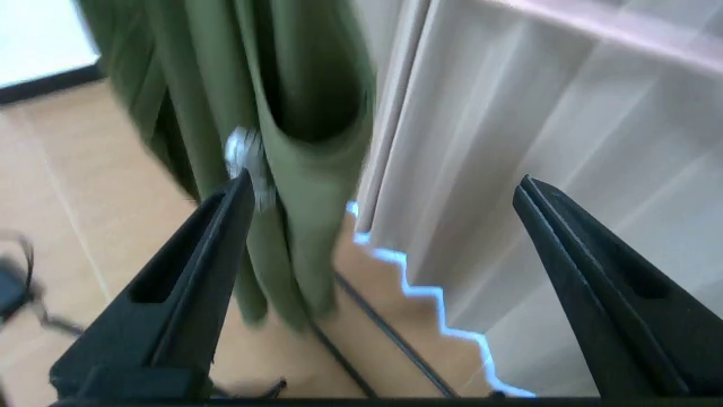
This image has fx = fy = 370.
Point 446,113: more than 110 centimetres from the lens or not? Nope.
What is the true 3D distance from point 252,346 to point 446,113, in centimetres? 79.0 centimetres.
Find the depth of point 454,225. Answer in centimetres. 85.0 centimetres.
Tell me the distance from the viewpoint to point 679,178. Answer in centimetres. 48.8 centimetres.
